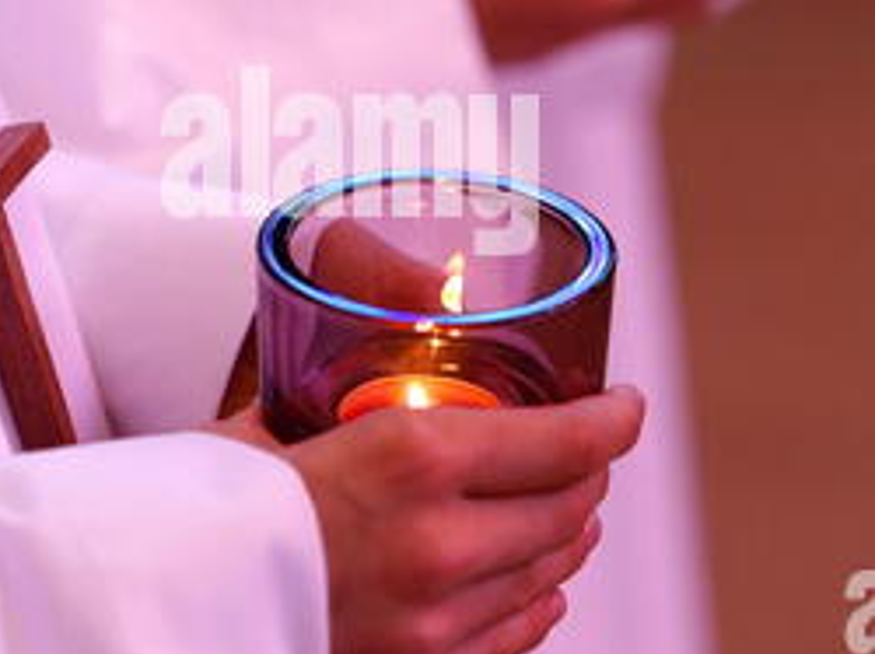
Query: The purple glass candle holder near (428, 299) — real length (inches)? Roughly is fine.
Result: Estimated 3 inches.
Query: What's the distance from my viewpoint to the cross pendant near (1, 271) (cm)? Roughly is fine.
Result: The camera is 74 centimeters from the cross pendant near (1, 271).
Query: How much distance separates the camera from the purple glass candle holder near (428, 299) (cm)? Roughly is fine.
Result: Roughly 72 centimeters from the viewpoint.
